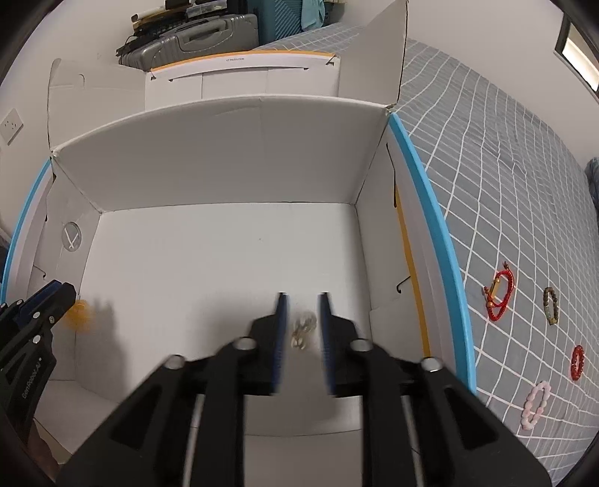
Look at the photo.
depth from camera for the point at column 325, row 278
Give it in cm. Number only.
20.3

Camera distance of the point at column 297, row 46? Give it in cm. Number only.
52.8

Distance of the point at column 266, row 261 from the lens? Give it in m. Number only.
0.206

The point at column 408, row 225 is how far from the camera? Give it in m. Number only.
0.126

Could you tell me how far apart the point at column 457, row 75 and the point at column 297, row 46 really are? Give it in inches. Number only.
23.1

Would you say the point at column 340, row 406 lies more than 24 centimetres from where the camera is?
No

